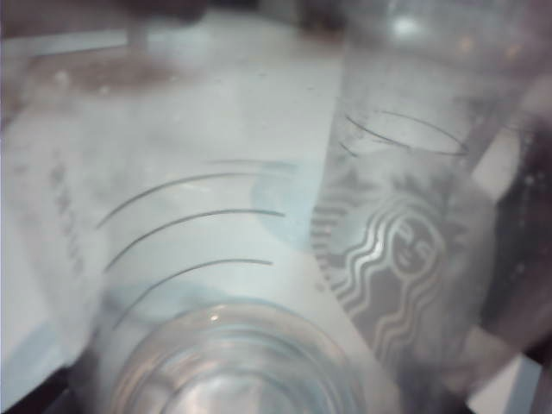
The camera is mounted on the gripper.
From the viewpoint of this shot, is the surface at column 12, row 270 under 80 millimetres away? True or false?
false

Now find how far the surface at column 29, row 381 is from the surface at column 59, row 354. Use mm. A rough figure will do.
14

Say the depth of the surface at column 17, row 335. Use mm. A rough figure will do.
154

Where along the depth axis is the surface at column 59, row 354, counting from the camera (mm)? A rough figure will do.
152

I need to know which of the surface at column 8, row 52 and the surface at column 64, row 400 is farther from the camera.
surface at column 8, row 52

More than 100 millimetres between the camera and the surface at column 29, row 381? True or false?
true

Guess how far the surface at column 28, row 376 is from the lens. Use mm. A rough figure will do.
142

